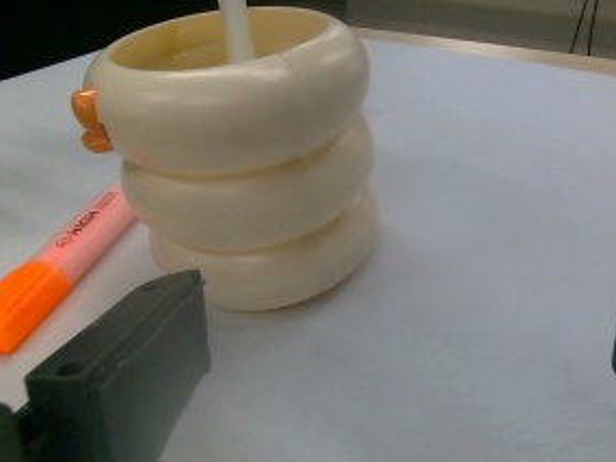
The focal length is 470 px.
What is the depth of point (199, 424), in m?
0.158
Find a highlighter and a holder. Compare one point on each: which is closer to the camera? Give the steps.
Highlighter: at (46, 270), depth ≈ 20.7 cm
Holder: at (240, 152), depth ≈ 14.5 cm
Compare the depths: 14.5 < 20.7
Closer: holder
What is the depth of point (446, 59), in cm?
41.4
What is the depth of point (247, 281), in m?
0.177
